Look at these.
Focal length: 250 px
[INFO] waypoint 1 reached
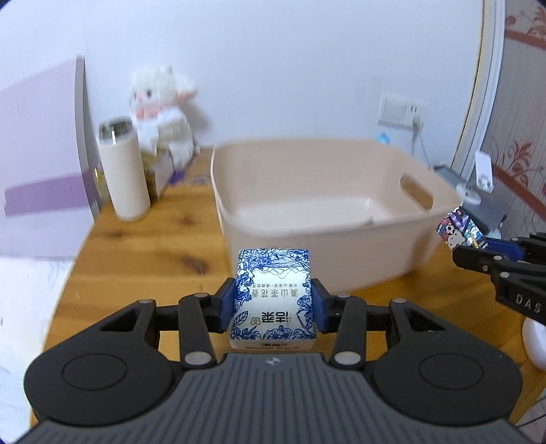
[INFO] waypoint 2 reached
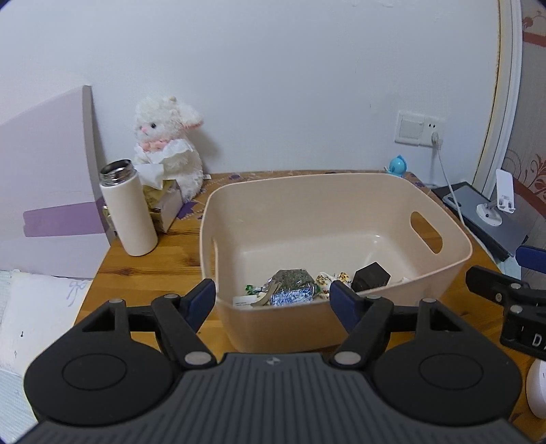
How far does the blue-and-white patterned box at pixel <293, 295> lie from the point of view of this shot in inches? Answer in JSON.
{"answer_in": 11.2}

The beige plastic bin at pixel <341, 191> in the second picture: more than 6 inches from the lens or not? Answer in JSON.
{"answer": true}

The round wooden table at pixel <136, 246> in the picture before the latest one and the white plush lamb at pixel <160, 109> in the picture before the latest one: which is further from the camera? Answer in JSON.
{"answer": "white plush lamb"}

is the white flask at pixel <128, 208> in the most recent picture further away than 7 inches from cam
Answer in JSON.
{"answer": true}

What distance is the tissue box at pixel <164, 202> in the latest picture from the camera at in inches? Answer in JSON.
{"answer_in": 16.7}

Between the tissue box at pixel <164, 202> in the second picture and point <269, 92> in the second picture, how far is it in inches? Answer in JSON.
{"answer_in": 13.0}

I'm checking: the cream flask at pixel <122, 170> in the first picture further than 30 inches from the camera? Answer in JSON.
{"answer": false}

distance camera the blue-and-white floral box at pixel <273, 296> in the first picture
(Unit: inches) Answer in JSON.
{"answer_in": 5.3}

